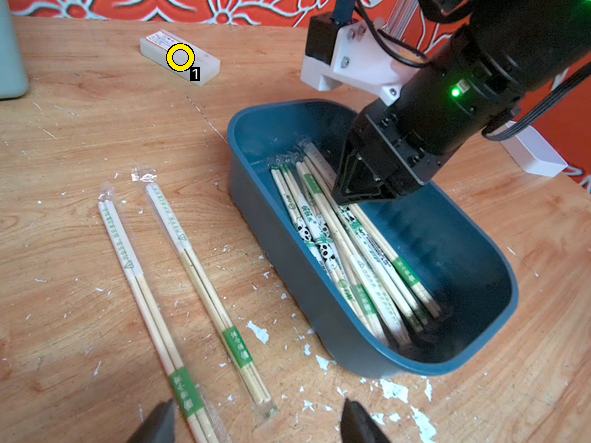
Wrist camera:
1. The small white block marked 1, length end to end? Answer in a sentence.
From one end to the other, the small white block marked 1 is roughly 10.3 centimeters.
